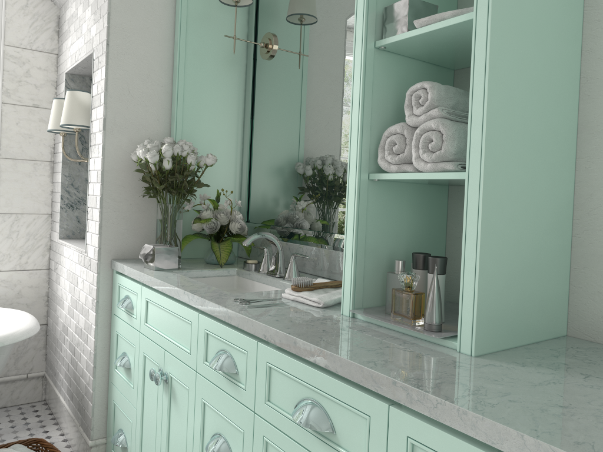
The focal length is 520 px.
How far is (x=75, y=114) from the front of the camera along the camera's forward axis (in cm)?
288

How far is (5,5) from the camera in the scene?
343cm

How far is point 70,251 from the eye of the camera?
314 centimetres

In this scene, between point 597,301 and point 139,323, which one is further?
point 139,323

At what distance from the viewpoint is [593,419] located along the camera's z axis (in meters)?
0.92

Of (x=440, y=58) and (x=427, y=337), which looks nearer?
(x=427, y=337)

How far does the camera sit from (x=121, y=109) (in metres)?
2.71

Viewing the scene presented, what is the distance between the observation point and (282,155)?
2752mm

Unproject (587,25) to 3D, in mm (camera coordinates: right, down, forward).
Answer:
(822, -513, 1499)

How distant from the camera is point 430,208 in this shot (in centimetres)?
182

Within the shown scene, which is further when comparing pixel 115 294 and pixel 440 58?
pixel 115 294

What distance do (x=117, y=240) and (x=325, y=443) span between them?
1822 millimetres

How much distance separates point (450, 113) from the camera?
4.87 feet

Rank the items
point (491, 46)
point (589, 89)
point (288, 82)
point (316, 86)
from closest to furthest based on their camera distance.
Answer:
point (491, 46) → point (589, 89) → point (316, 86) → point (288, 82)

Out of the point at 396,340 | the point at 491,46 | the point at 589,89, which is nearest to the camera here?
the point at 491,46

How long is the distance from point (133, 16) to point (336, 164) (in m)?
1.35

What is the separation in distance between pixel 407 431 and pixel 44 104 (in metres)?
3.42

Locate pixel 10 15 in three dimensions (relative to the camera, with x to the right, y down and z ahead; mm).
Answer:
(-1925, -1249, 3456)

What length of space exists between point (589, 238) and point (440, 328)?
1.65ft

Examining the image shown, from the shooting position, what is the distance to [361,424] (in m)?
1.18

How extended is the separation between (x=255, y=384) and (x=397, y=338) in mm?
450

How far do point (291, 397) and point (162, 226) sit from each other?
4.68 feet

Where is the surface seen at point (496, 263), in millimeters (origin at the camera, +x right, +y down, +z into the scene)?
(485, 149, 1301)
